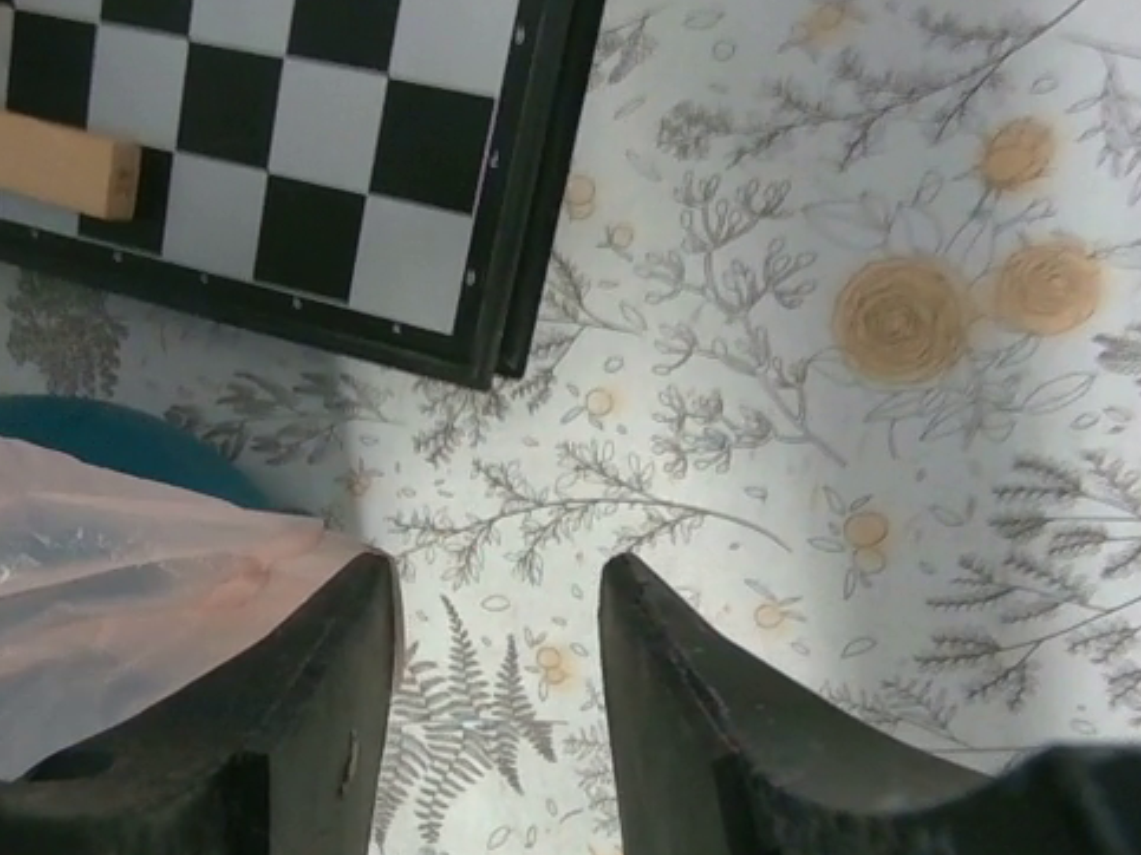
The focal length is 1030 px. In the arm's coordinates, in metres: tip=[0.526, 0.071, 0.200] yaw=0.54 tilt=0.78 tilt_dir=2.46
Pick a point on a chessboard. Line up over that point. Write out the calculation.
Chessboard: pixel (305, 24)
Spot straight below the gripper: (694, 410)
Gap right in the image ≈ -0.115 m
Gap up in the image ≈ 0.120 m
Image right, in the arm's axes = (cos(yaw), sin(yaw)) = (cos(0.54), sin(0.54)) = (0.858, 0.514)
Image up, in the arm's axes = (-sin(yaw), cos(yaw)) = (-0.514, 0.858)
Move = gap right × image right + gap up × image up = -0.115 × (0.858, 0.514) + 0.120 × (-0.514, 0.858) = (-0.160, 0.044) m
New position = tip + move = (0.526, 0.071) + (-0.160, 0.044) = (0.366, 0.115) m
Length of the move = √((-0.160)² + 0.044²) = 0.166 m
Lined up before the move (within 0.02 m)? 0.166 ≥ 0.02, so no
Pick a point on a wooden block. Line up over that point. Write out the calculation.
Wooden block: pixel (22, 154)
Spot straight below the gripper: (694, 410)
Gap right in the image ≈ -0.214 m
Gap up in the image ≈ 0.085 m
Image right, in the arm's axes = (cos(yaw), sin(yaw)) = (cos(0.54), sin(0.54)) = (0.858, 0.514)
Image up, in the arm's axes = (-sin(yaw), cos(yaw)) = (-0.514, 0.858)
Move = gap right × image right + gap up × image up = -0.214 × (0.858, 0.514) + 0.085 × (-0.514, 0.858) = (-0.227, -0.037) m
New position = tip + move = (0.526, 0.071) + (-0.227, -0.037) = (0.299, 0.034) m
Length of the move = √((-0.227)² + (-0.037)²) = 0.230 m
Lined up before the move (within 0.02 m)? 0.230 ≥ 0.02, so no
